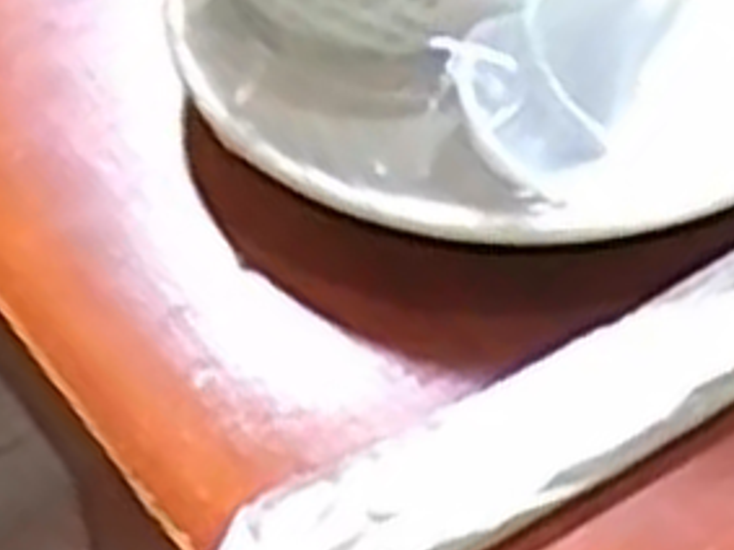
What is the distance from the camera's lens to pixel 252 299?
1.299 feet

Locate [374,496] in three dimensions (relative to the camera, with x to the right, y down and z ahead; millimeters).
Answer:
(1, 39, 355)

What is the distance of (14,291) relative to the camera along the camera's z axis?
0.416 meters

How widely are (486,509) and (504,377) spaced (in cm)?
2.7

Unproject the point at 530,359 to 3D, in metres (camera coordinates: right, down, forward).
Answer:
(0.030, 0.015, 0.373)

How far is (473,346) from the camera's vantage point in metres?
0.377

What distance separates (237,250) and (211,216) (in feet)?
0.035

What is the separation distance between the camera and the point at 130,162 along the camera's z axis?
426 mm

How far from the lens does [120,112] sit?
437 mm

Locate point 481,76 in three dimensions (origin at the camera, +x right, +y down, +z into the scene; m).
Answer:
(0.022, -0.037, 0.377)

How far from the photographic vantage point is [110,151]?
0.431m

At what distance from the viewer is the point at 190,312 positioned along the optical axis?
0.398m

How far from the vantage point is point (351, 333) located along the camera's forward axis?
386 millimetres

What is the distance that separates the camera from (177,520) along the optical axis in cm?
36.8

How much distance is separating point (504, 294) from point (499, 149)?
2.8 cm
